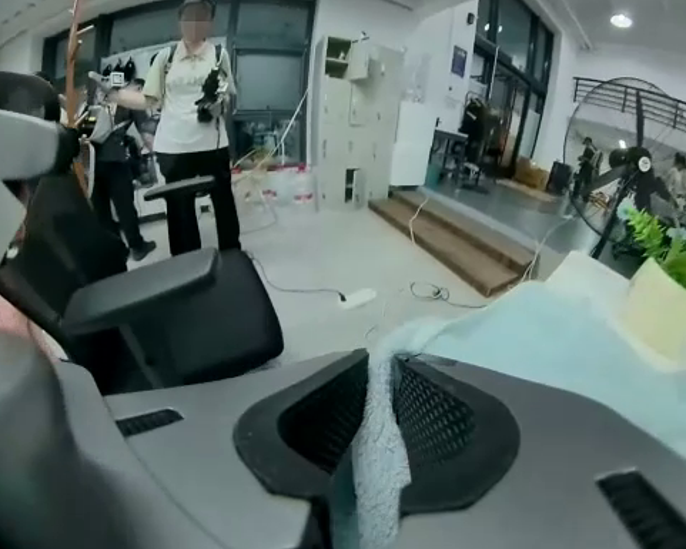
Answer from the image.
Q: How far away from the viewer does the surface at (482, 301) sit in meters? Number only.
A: 1.20
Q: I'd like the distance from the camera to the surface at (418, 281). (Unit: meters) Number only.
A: 1.39
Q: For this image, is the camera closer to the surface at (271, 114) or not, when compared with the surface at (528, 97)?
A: Yes
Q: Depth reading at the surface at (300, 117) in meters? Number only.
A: 2.23
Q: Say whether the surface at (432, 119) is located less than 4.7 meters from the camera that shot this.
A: Yes
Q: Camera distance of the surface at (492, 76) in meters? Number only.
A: 2.32
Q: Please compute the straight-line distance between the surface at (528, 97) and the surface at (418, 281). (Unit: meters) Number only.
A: 5.59
